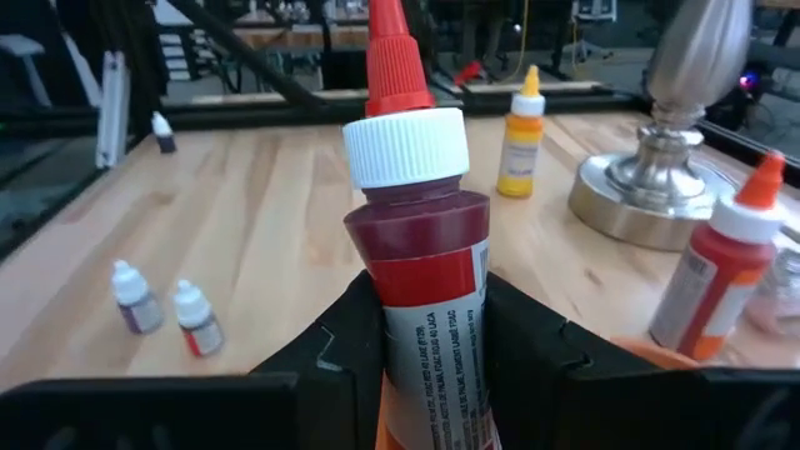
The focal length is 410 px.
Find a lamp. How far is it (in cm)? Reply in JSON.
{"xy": [650, 199], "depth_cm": 32.9}
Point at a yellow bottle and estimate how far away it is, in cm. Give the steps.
Position in the image: (520, 135)
Edge pixels: (515, 196), (532, 65)
Size in the image = √((532 − 515)² + (196 − 65)²) = 132 px
Physical size ≈ 11.9 cm
Distance = focal length × physical size ÷ size in the image = 410 × 11.9 ÷ 132 = 37.0 cm
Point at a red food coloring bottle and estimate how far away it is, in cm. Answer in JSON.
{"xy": [415, 270], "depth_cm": 8.1}
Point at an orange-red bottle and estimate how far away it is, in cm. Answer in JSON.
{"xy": [719, 270], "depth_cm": 20.1}
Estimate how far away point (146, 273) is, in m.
0.30
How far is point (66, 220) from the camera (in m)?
0.37
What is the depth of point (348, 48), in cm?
143.6
